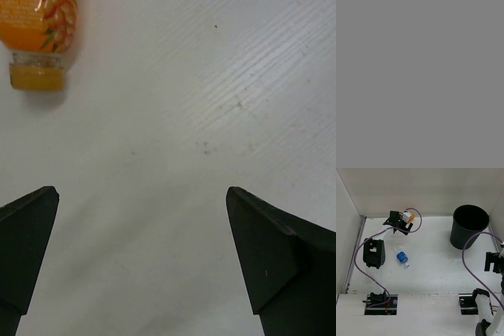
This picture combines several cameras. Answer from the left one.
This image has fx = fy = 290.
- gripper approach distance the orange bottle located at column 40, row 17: 4.5 inches
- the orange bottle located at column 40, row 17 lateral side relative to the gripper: left
